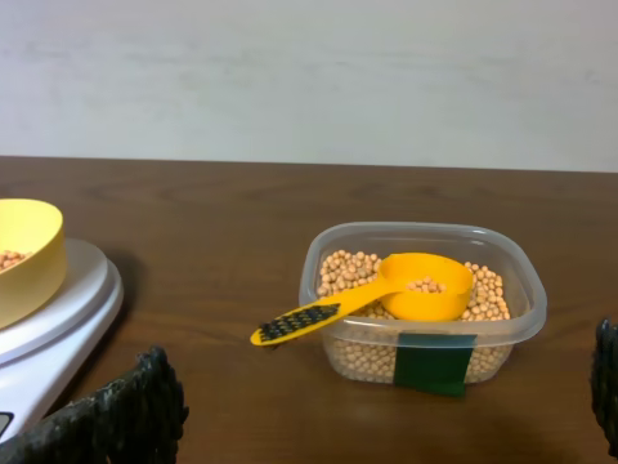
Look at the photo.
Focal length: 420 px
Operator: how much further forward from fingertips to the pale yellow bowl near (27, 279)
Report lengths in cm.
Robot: About 15.4 cm.
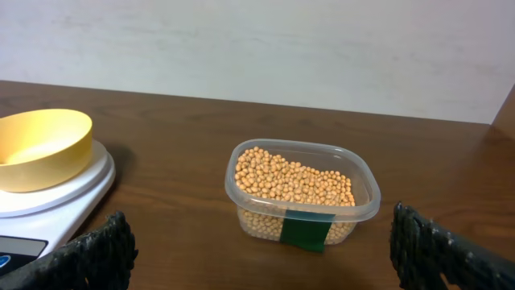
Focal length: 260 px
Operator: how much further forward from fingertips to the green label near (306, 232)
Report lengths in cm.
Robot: About 13.4 cm.
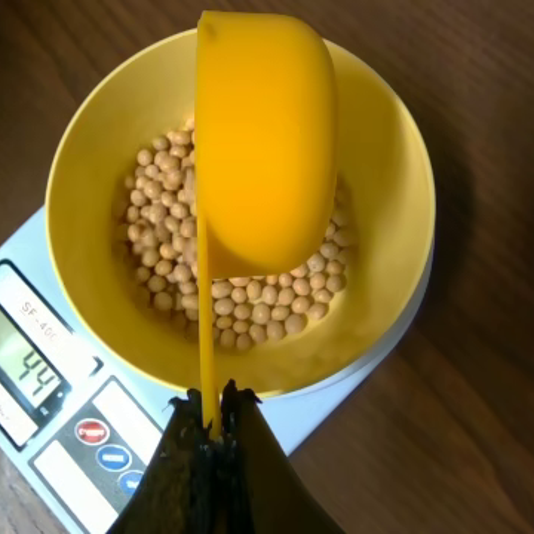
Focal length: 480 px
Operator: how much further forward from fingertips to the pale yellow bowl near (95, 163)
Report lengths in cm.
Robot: About 9.6 cm.
